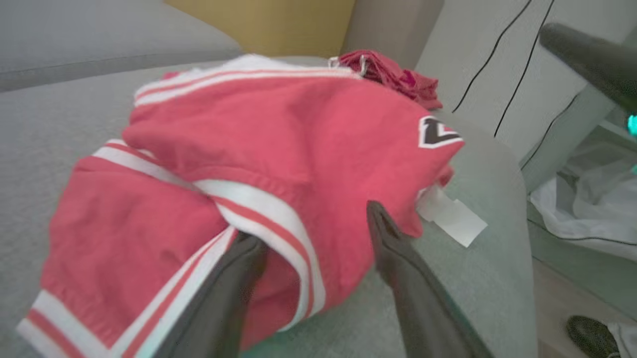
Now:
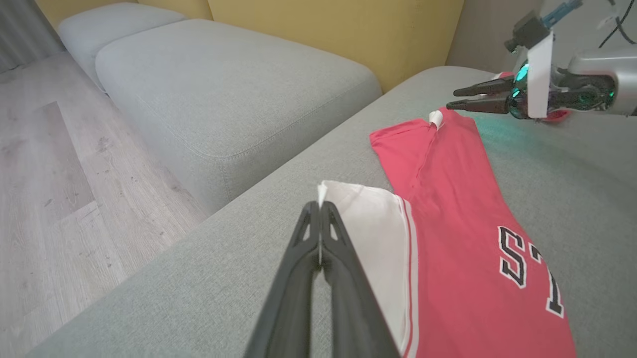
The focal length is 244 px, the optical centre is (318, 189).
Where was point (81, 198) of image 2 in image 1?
out of view
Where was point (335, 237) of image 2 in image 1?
moved
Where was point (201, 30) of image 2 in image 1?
out of view
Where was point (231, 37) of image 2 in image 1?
out of view
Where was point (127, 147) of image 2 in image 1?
out of view
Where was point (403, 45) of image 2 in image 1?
[276, 20]
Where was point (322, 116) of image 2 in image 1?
[133, 63]
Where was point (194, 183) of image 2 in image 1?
out of view
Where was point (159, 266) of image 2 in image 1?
out of view
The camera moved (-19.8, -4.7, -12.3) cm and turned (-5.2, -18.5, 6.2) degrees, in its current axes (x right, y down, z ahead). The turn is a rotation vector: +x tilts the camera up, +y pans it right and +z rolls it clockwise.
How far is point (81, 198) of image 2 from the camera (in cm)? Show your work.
Same point in image 1: out of view, so can't triangulate
Depth ≈ 86.9 cm
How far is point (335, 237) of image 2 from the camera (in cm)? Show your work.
Same point in image 1: it moved, so can't triangulate
Depth ≈ 8.5 cm
